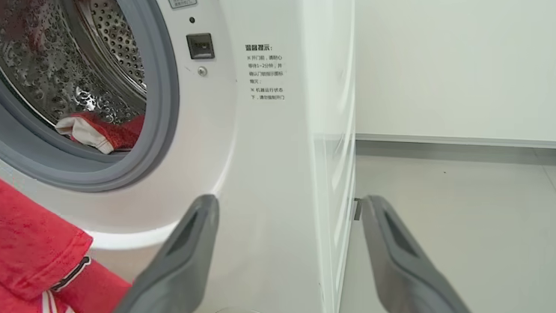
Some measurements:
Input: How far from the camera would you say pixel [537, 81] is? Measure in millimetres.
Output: Approx. 786 mm.
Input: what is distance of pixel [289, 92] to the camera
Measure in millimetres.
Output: Approx. 301 mm.
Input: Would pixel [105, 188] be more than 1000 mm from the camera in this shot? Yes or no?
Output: No.
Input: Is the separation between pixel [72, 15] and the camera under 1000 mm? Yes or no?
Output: Yes.
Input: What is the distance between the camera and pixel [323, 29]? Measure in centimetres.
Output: Approx. 33.1 cm.
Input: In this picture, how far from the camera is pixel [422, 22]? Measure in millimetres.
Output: Approx. 786 mm.
